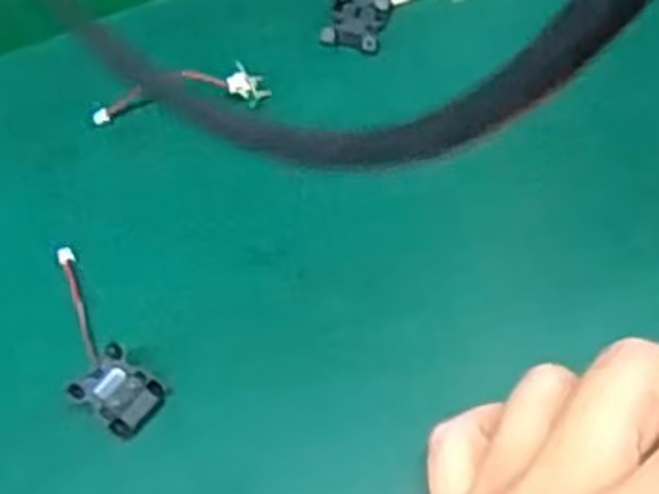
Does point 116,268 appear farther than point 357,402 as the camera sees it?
Yes

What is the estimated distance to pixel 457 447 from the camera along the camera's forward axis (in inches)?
12.31

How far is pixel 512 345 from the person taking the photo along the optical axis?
34.3cm

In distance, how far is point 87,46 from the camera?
0.42m

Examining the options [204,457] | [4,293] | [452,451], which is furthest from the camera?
[4,293]

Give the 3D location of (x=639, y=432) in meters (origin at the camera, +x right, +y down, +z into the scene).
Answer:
(0.079, 0.047, 0.277)

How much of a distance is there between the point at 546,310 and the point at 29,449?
0.545 ft

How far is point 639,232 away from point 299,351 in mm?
117

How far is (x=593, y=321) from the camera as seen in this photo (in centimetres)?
34.5

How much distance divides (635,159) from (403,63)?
89 millimetres

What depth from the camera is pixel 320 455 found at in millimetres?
337

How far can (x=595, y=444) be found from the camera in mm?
273

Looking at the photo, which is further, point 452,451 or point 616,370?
point 452,451

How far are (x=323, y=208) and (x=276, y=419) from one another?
71 mm

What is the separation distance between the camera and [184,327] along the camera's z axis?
0.36 m

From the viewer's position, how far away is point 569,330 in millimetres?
344

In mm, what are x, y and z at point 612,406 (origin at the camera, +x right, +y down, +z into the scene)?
(72, 41, 278)

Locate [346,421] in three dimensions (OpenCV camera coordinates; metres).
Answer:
(0.005, 0.053, 0.339)

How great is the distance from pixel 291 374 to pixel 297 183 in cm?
6.6

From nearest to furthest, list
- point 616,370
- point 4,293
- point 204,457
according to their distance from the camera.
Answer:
1. point 616,370
2. point 204,457
3. point 4,293

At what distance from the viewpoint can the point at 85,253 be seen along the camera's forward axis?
0.38 metres

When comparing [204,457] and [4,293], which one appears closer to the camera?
[204,457]

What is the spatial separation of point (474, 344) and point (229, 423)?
7.9 centimetres
